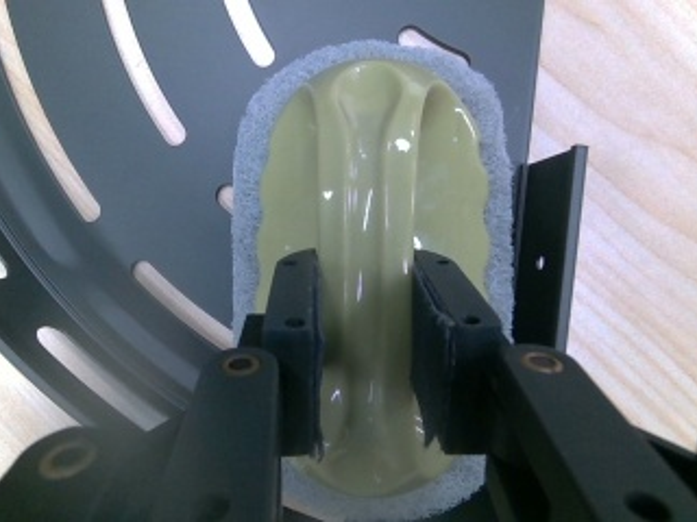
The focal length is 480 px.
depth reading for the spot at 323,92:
10.0 centimeters
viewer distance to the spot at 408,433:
9.8 centimeters
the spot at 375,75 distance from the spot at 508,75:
7.9 centimeters
